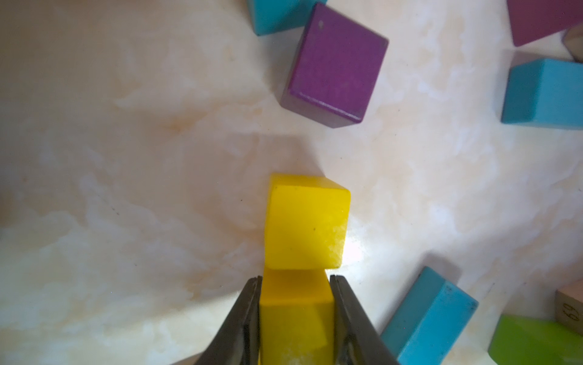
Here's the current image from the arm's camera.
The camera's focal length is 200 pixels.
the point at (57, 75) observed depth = 0.081 m
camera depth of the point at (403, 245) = 0.119 m
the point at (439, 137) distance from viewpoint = 0.114 m
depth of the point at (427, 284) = 0.117 m
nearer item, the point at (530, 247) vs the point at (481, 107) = the point at (481, 107)
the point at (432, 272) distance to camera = 0.117 m
